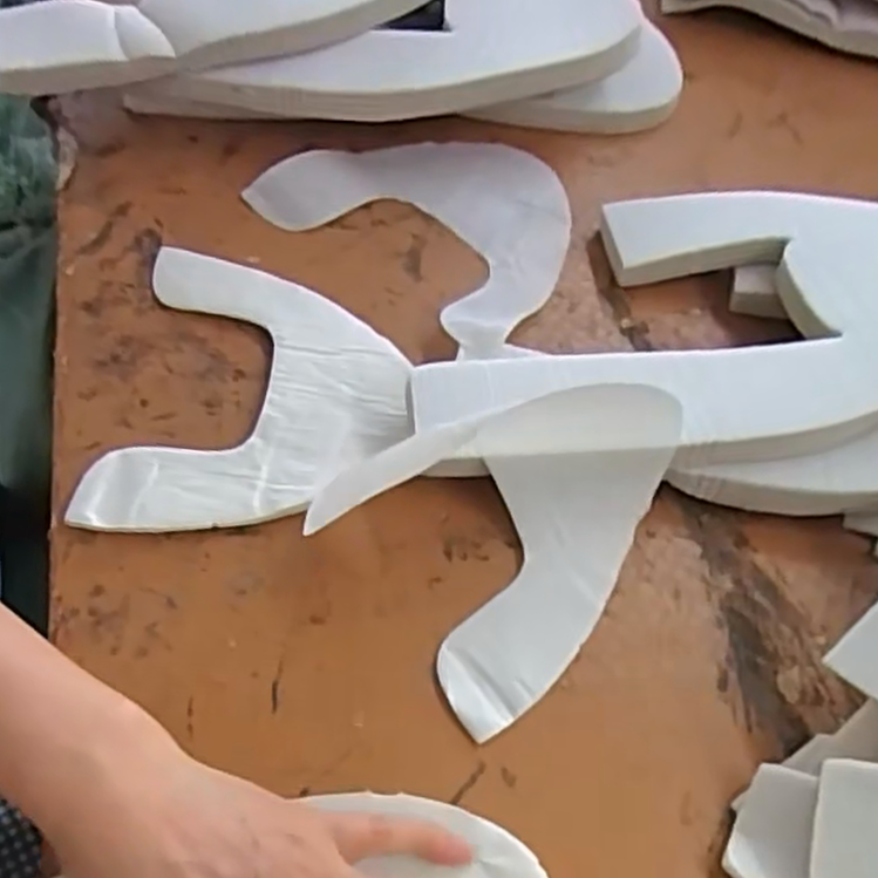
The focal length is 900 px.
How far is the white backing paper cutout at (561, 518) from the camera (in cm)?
42.4
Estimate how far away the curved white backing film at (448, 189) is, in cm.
55.7
